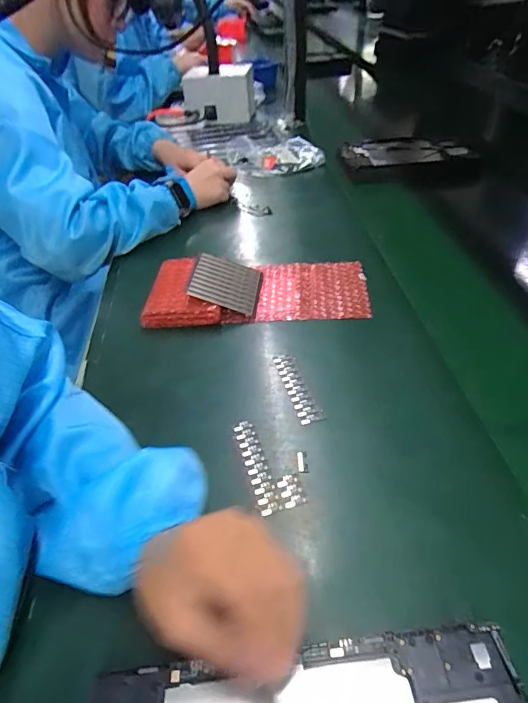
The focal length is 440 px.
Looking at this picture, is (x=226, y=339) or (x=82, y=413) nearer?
(x=82, y=413)

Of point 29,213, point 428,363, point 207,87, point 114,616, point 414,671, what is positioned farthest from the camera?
point 207,87

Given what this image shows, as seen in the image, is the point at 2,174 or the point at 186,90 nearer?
the point at 2,174

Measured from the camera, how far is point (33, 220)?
0.628 metres

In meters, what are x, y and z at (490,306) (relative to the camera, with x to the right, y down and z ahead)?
(0.277, -0.054, 0.544)

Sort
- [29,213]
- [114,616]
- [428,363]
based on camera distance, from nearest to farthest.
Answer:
[114,616]
[428,363]
[29,213]

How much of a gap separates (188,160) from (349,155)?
0.976ft

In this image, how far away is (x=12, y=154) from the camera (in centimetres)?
63.9

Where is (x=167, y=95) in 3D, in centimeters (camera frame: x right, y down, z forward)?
(-25.6, -67.6, 123.2)

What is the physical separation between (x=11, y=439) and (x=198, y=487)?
0.159 m

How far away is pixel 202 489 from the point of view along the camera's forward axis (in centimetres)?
31.6

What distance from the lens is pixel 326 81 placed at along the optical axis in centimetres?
177.1

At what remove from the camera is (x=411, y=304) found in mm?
535

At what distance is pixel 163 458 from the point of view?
30.7 cm

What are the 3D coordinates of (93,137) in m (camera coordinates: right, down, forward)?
(-0.330, -0.411, 0.893)

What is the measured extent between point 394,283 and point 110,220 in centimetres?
40.4

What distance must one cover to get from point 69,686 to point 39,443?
176 mm

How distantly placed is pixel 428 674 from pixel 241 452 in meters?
0.211

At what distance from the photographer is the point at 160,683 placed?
9.55 inches

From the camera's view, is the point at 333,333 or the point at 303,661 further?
the point at 333,333

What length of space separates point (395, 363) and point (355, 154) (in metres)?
0.539

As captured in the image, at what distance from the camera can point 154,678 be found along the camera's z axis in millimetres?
244

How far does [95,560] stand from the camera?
0.914 ft
